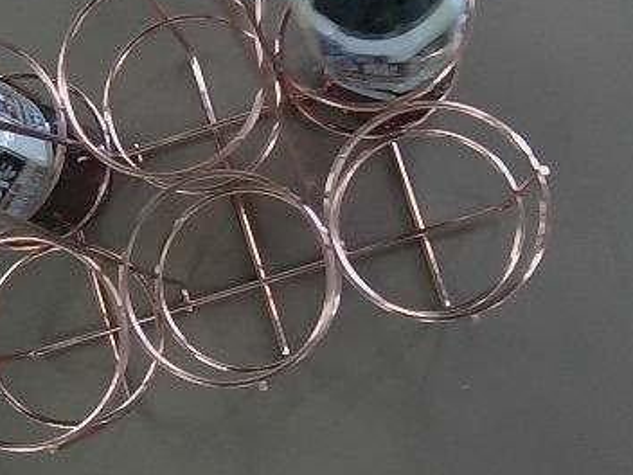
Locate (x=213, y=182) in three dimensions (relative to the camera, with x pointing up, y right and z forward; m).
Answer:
(0.031, -0.058, 0.465)

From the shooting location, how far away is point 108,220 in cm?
46.7

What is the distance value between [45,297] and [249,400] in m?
0.128

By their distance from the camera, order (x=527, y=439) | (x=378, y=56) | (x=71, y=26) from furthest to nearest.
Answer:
(x=71, y=26)
(x=527, y=439)
(x=378, y=56)

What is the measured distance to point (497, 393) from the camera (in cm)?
44.5

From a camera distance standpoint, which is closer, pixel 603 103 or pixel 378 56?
pixel 378 56

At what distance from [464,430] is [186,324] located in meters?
0.160

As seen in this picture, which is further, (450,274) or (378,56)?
(450,274)

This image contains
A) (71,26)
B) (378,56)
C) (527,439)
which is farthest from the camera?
(71,26)

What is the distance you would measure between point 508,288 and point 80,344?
0.236m

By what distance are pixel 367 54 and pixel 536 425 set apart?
23.1 centimetres

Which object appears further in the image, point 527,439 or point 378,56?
point 527,439

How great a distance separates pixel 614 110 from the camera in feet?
1.477

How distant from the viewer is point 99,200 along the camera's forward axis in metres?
0.455

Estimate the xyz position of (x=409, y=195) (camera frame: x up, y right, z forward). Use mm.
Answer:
(23, 50, 452)

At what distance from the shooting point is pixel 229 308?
458mm

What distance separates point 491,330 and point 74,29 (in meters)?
0.286

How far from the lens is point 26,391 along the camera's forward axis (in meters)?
0.464

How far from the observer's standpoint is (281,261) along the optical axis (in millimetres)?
458

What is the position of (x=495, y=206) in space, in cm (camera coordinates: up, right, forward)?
(1.7, 9.6, 45.2)

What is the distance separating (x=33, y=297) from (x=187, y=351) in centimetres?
9.4

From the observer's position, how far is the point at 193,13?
18.61 inches

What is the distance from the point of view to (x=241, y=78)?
0.466m
